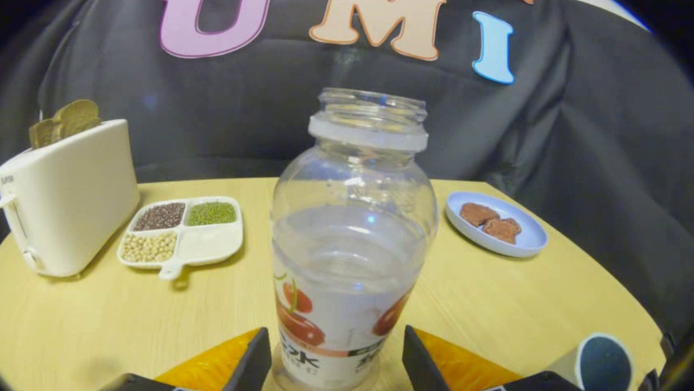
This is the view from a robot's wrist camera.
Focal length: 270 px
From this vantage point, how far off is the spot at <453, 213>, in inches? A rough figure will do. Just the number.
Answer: 16
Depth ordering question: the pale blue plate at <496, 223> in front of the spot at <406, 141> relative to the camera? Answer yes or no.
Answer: No.
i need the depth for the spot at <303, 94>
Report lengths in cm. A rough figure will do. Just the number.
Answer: 57
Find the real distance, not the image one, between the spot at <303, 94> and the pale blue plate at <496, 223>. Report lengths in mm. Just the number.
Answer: 499
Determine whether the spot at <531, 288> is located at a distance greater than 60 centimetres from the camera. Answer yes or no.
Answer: No.
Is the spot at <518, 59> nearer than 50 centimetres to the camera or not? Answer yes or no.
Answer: No.
